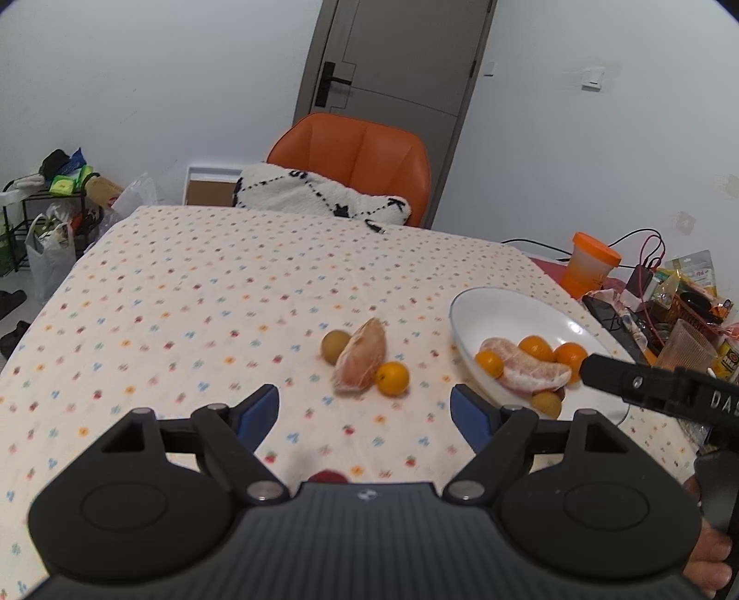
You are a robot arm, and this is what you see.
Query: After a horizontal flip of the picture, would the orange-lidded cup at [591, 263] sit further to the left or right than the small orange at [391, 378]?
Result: left
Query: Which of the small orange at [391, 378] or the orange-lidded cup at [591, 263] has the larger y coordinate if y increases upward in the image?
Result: the orange-lidded cup
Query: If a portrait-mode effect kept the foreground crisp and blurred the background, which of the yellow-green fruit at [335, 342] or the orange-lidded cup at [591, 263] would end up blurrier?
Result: the orange-lidded cup
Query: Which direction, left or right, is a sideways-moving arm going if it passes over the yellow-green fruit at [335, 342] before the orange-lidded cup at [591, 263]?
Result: right
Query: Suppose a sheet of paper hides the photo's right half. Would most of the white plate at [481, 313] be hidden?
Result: yes
